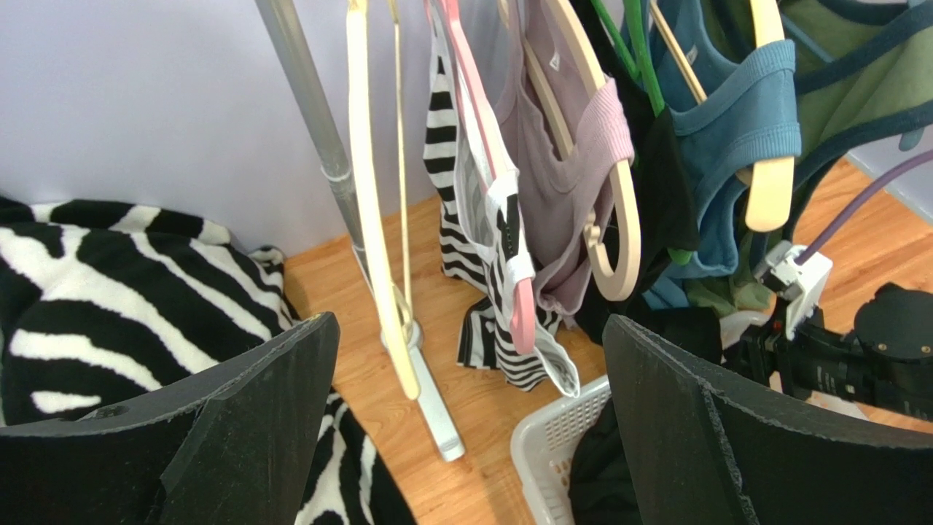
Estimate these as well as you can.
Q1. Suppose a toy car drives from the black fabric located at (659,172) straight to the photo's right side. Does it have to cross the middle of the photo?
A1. no

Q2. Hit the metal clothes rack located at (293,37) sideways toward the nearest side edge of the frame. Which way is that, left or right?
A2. left

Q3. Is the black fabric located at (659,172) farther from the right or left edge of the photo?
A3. left

